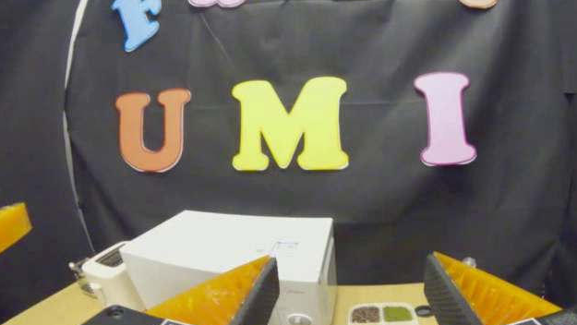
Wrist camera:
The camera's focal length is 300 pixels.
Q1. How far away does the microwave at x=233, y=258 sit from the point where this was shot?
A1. around 0.534 m

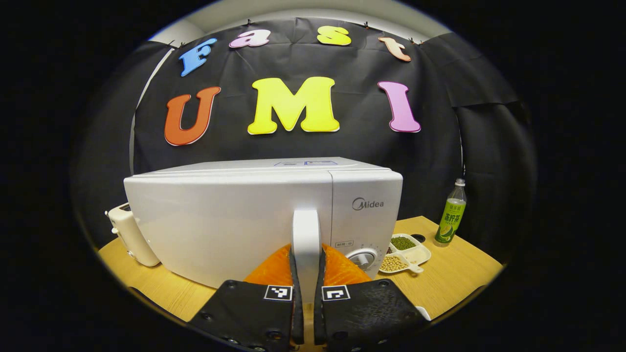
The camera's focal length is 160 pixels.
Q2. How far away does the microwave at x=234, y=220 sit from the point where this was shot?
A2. around 0.127 m

